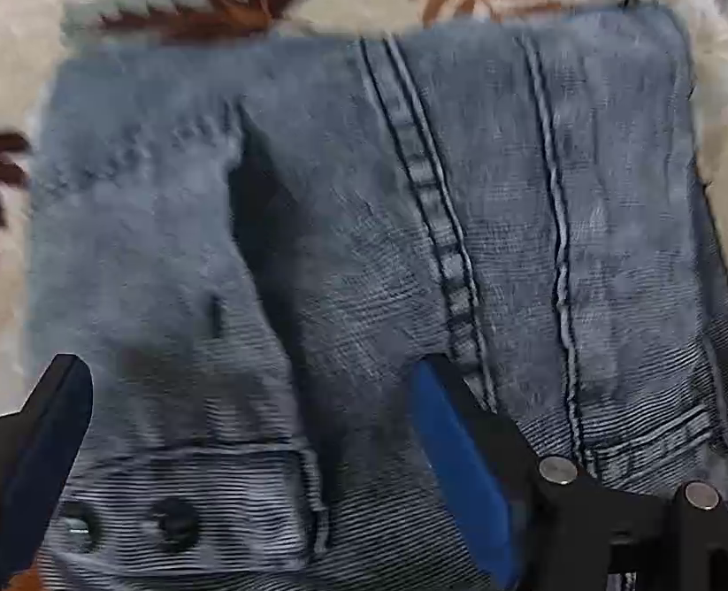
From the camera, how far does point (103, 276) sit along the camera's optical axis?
134 millimetres

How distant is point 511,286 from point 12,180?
0.200 meters

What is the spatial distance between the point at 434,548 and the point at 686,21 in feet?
1.021

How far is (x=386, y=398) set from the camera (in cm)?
13.1

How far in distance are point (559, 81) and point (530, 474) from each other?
113 mm

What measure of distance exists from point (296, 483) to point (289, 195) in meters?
0.073

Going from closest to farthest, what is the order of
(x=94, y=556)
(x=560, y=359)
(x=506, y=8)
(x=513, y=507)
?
(x=513, y=507), (x=94, y=556), (x=560, y=359), (x=506, y=8)

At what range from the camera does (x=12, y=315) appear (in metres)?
0.171

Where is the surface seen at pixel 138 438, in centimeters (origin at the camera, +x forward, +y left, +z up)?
(12.3, 5.4, -3.7)

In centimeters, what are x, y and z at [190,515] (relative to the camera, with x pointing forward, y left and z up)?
(11.9, 3.9, -5.4)

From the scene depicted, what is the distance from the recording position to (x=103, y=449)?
0.122 metres

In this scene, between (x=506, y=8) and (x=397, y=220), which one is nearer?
(x=397, y=220)

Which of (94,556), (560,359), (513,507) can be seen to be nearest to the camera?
(513,507)

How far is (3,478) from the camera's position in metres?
0.065

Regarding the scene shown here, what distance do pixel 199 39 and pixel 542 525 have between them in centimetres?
24.6

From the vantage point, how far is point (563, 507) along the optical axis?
0.075m

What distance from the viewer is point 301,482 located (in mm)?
122

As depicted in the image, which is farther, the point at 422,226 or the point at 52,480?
the point at 422,226

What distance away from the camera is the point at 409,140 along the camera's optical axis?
14.2cm

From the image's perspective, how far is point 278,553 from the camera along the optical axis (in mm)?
119

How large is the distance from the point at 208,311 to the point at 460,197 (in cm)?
7.1

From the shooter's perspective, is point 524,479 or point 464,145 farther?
point 464,145

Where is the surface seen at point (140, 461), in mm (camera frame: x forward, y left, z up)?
(121, 53, -42)
